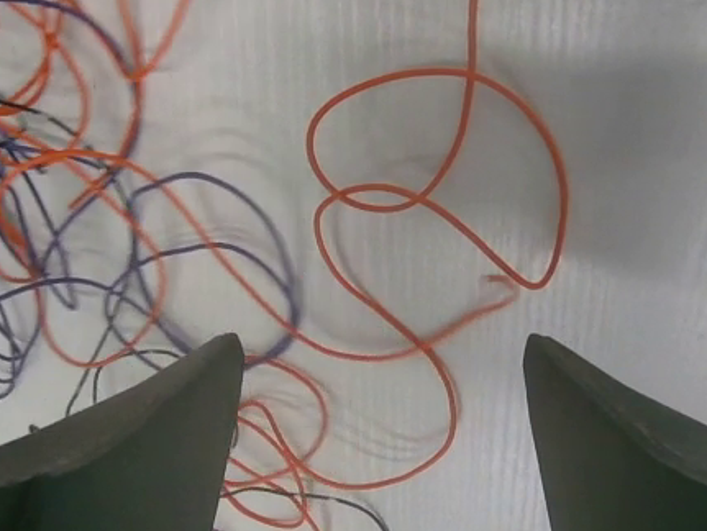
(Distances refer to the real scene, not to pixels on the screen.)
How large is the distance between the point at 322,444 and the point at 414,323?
0.07 meters

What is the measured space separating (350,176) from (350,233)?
1.9 cm

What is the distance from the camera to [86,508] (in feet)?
0.25

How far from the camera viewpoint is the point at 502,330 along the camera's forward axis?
20.5 cm

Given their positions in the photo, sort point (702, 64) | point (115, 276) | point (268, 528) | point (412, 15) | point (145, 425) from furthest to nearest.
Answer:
point (268, 528) → point (115, 276) → point (412, 15) → point (702, 64) → point (145, 425)

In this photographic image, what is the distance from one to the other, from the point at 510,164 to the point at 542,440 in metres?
0.09

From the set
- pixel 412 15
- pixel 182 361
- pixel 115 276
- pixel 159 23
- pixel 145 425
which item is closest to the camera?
pixel 145 425

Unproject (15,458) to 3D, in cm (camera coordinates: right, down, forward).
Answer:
(-4.2, 2.4, 8.0)

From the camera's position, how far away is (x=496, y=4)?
174 mm

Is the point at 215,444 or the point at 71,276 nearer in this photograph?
the point at 215,444

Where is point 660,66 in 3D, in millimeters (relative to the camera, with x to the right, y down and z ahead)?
(81, -53, 164)

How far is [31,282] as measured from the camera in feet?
0.91

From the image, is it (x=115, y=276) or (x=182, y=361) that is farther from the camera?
(x=115, y=276)

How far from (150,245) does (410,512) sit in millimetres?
144

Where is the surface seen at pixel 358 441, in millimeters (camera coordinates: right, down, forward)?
(2, 67, 243)

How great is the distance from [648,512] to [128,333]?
0.23 m

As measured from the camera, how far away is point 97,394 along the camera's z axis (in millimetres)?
288

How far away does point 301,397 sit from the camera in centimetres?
24.5

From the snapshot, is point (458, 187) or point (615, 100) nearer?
point (615, 100)

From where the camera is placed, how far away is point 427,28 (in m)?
0.18

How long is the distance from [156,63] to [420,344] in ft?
0.43

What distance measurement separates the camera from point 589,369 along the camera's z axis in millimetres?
117

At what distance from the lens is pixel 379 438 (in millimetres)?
239
